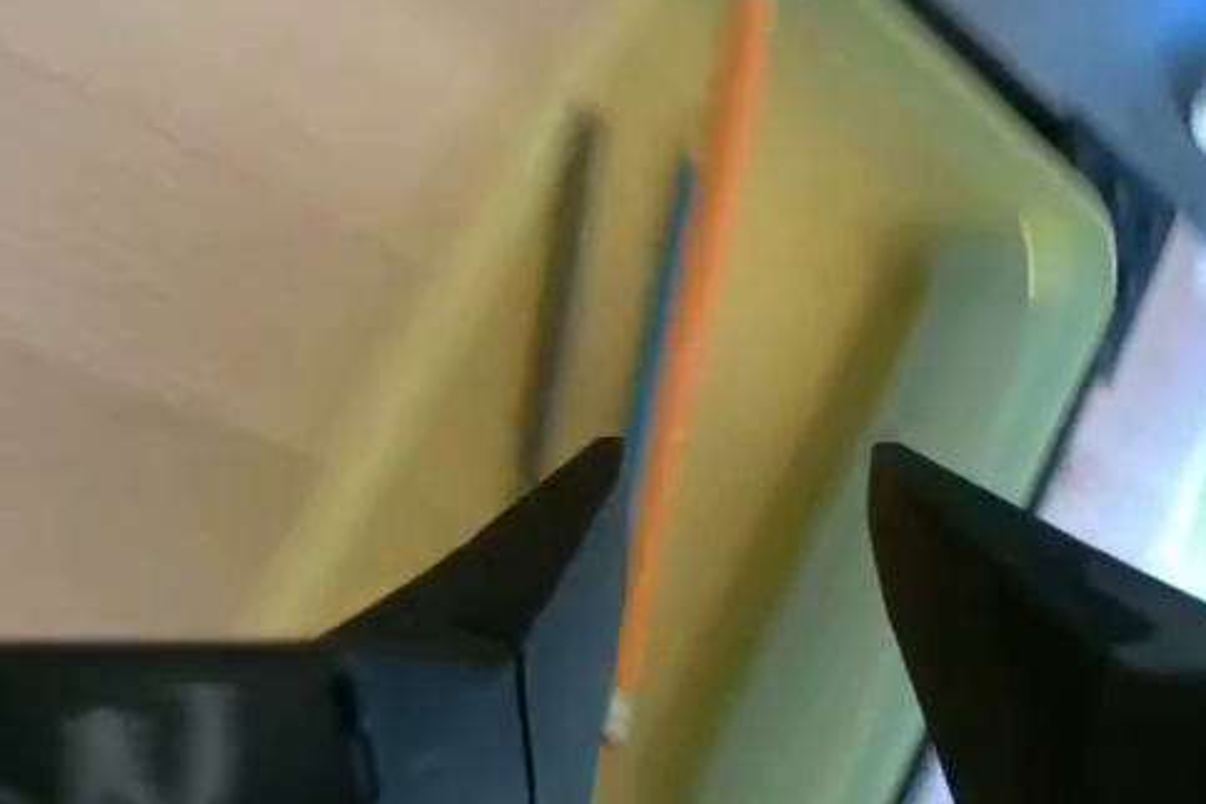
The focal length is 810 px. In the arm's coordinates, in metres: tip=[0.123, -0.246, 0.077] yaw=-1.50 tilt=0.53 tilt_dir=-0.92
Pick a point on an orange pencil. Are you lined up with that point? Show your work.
Orange pencil: at (712, 258)
Spot straight below the gripper: (529, 401)
Gap right in the picture ≈ 0.049 m
Gap up in the picture ≈ 0.034 m
Picture right, in the arm's axes = (cos(yaw), sin(yaw)) = (cos(-1.50), sin(-1.50)) = (0.071, -0.997)
Picture up, in the arm's axes = (-sin(yaw), cos(yaw)) = (0.997, 0.071)
Move = gap right × picture right + gap up × picture up = 0.049 × (0.071, -0.997) + 0.034 × (0.997, 0.071) = (0.037, -0.046) m
Goal = tip + move = (0.123, -0.246) + (0.037, -0.046) = (0.160, -0.292) m
Length of the move = √(0.037² + (-0.046)²) = 0.059 m
Lined up (within 0.02 m)? 0.059 ≥ 0.02, so no
